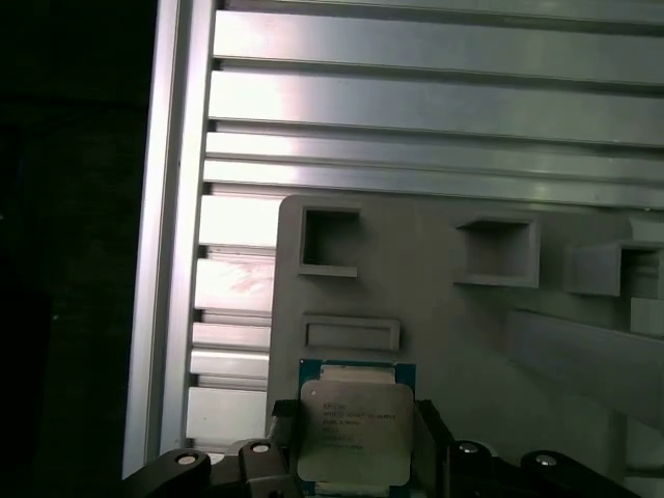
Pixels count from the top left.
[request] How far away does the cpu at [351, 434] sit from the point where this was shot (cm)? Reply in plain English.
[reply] That's 15.1 cm.
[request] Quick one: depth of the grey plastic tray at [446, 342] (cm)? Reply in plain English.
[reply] 24.7 cm, roughly.
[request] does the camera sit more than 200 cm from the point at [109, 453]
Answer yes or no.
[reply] No
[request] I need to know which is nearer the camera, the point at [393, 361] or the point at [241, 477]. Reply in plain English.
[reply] Pretty sure it's the point at [241, 477].
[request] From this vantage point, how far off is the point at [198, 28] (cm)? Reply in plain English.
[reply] It's roughly 26.1 cm from the lens.
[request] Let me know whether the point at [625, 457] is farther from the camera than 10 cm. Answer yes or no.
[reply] Yes
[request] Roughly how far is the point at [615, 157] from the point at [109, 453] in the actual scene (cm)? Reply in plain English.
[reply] I get 125.5 cm.
